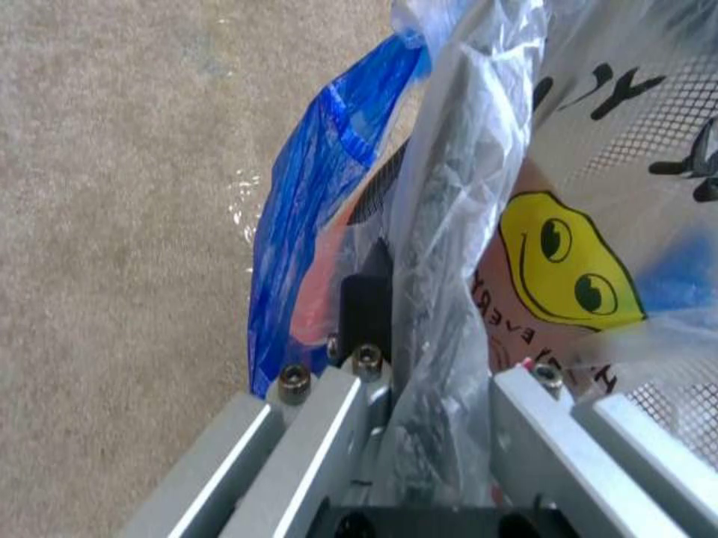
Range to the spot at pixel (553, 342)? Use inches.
approximately 8.6 in
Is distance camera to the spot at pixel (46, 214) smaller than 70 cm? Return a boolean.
true
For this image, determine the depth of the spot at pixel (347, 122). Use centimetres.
approximately 14.9 cm
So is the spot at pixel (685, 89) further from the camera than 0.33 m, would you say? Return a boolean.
false
